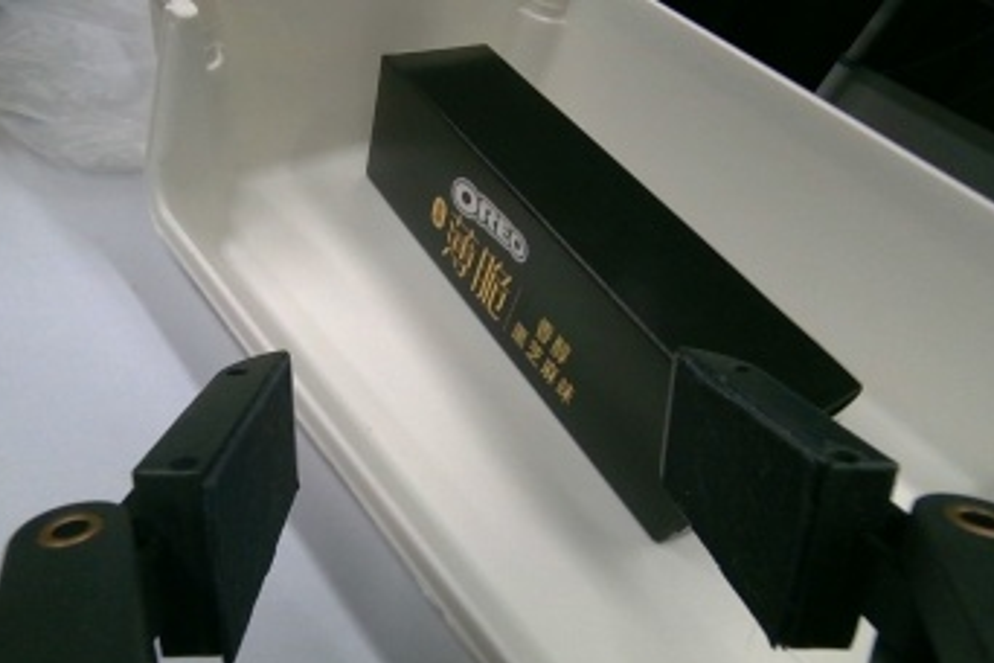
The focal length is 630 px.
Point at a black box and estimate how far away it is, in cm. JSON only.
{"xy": [594, 286], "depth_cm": 17.7}
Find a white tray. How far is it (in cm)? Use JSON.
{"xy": [591, 612], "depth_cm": 17.4}
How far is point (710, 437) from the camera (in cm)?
8.7
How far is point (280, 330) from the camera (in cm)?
21.1
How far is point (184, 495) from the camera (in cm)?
6.6
